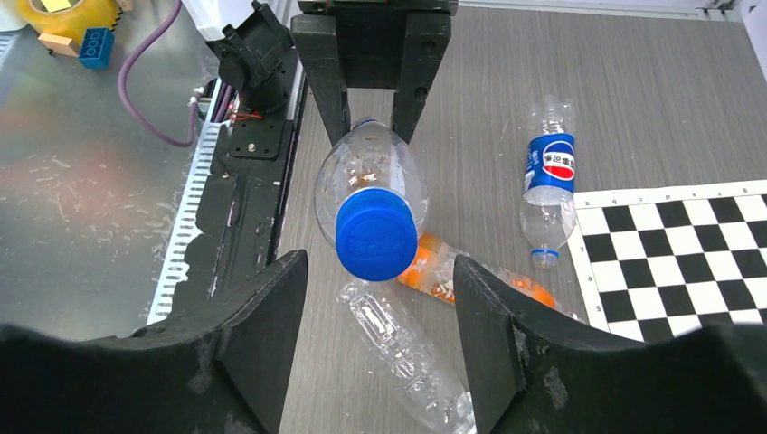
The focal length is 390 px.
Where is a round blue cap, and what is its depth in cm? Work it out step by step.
Pixel: (376, 234)
Opposite edges: (376, 188), (376, 280)
Apparent span = 280 - 188 = 92 px
Physical span: about 3.4 cm
Distance from the camera = focal length * physical span / apparent span = 390 * 3.4 / 92 = 14.4 cm
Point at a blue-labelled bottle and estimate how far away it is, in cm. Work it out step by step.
Pixel: (547, 216)
Opposite edges: (525, 181), (573, 181)
Apparent span = 573 - 525 = 48 px
Physical span: about 5.6 cm
Distance from the camera = focal length * physical span / apparent span = 390 * 5.6 / 48 = 45.5 cm
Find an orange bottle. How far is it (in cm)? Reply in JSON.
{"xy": [427, 276], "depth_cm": 42.2}
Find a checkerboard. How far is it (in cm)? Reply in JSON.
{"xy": [667, 243], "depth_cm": 49.7}
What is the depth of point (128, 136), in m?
0.55
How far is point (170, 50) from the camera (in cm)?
61.6
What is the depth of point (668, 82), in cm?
59.9
